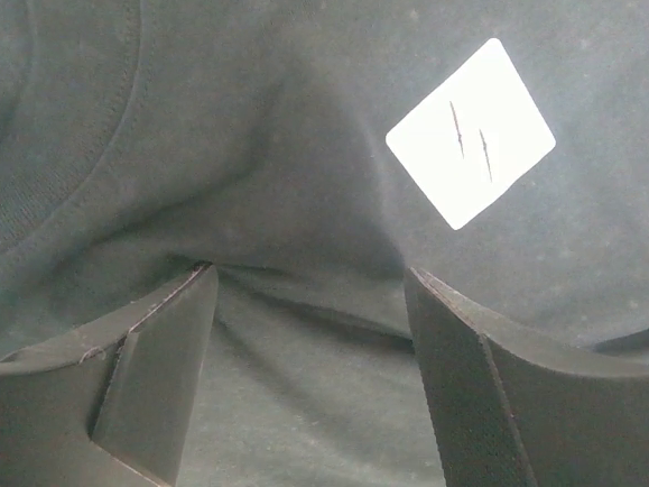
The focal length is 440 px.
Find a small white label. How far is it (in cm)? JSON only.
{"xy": [474, 136], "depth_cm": 15.3}
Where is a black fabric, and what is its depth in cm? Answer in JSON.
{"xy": [211, 94], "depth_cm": 13.2}
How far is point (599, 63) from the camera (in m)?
0.154
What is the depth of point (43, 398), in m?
0.061
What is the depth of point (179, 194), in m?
0.141
